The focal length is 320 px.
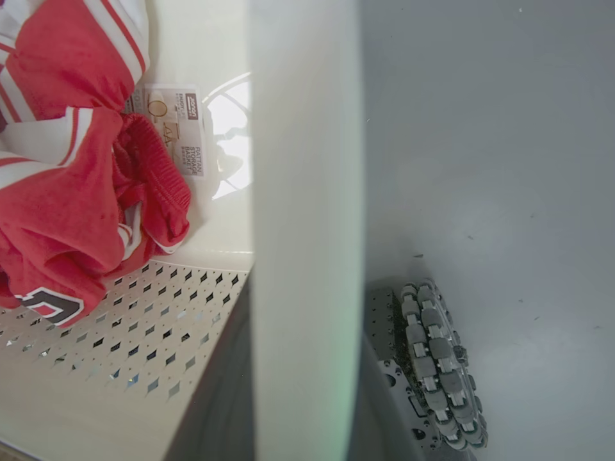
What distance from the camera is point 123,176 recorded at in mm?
203

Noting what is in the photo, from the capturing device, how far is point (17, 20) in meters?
0.162

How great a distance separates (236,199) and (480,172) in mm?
156

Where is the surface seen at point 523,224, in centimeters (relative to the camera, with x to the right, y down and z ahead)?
(13.3, -0.4, 20.5)

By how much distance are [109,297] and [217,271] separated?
7.1 cm

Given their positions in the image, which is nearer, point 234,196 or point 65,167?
point 65,167

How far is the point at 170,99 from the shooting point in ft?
0.665

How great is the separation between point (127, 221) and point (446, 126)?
0.207 m

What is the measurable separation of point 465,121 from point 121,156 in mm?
215

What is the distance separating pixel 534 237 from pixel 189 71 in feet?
0.795

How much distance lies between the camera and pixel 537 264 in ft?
0.715

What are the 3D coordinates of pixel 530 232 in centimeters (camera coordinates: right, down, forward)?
(13.8, 0.1, 20.7)

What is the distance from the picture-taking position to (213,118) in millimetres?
204

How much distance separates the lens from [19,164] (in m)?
0.144

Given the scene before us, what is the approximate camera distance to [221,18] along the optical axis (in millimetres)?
184

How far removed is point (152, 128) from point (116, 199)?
0.053 metres

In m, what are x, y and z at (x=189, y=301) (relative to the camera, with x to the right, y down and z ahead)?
(-0.079, 0.047, 0.209)

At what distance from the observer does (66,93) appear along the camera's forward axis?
6.67 inches

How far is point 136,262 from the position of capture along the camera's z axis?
21.1 cm
